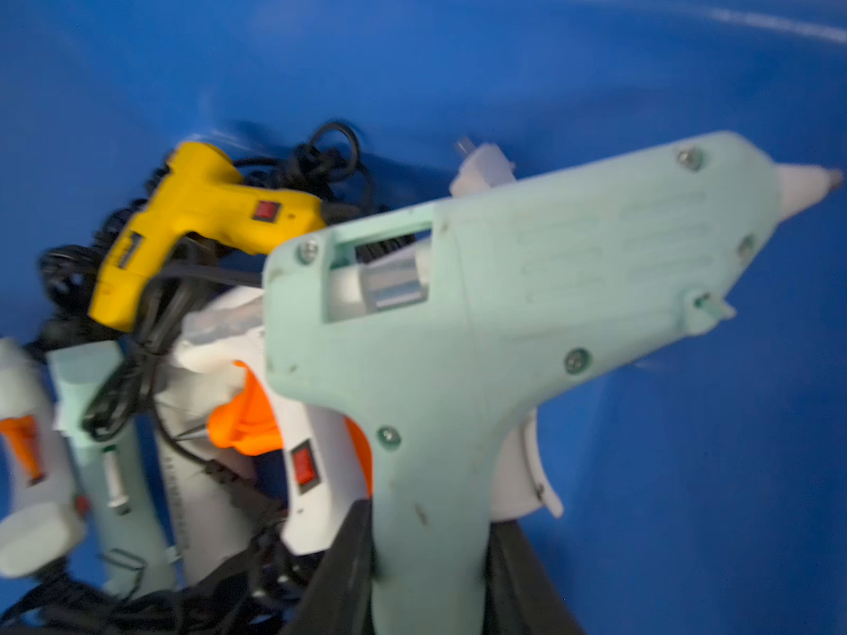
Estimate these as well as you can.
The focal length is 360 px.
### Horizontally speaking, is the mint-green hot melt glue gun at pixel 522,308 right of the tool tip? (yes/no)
Yes

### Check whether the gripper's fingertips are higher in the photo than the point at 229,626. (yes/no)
Yes

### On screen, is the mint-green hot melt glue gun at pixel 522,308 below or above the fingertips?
Above

